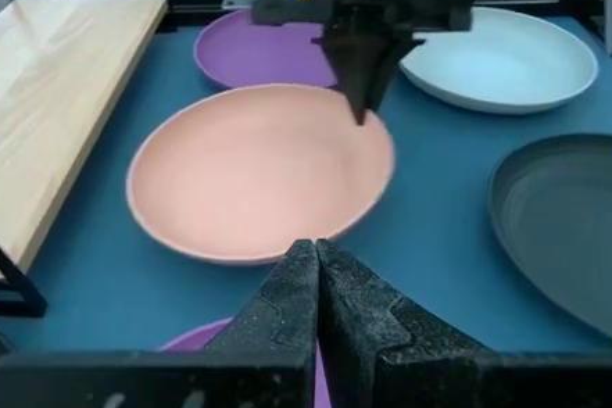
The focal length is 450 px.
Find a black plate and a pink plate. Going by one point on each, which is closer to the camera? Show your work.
Black plate: pixel (601, 199), depth ≈ 34.7 cm
Pink plate: pixel (260, 171), depth ≈ 38.3 cm
Comparison: 34.7 < 38.3
Closer to the camera: black plate
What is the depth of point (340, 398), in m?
0.080
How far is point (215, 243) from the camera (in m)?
0.330
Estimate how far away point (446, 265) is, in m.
0.317
